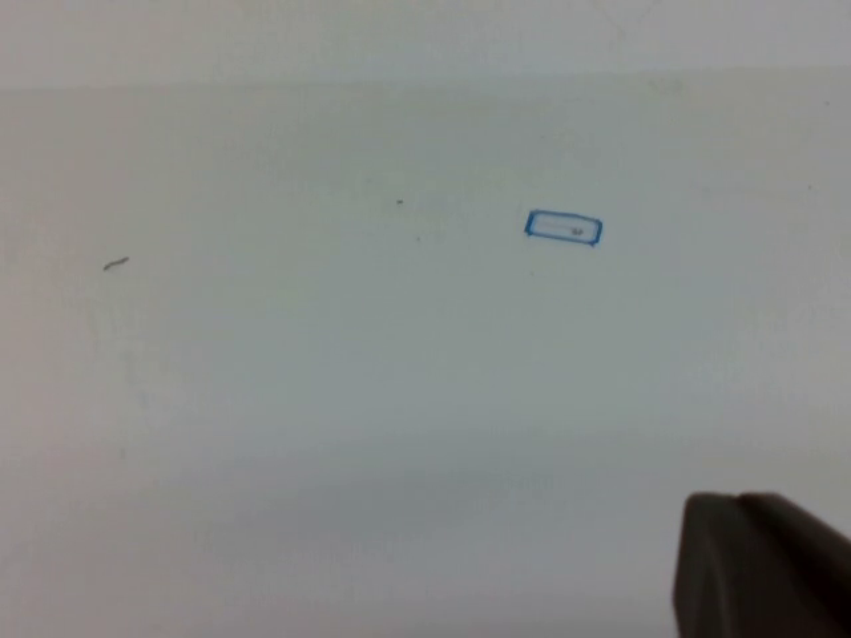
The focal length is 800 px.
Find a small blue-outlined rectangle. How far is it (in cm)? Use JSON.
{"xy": [563, 229], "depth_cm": 41.9}
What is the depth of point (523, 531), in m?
0.29
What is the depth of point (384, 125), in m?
0.50
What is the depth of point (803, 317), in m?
0.37
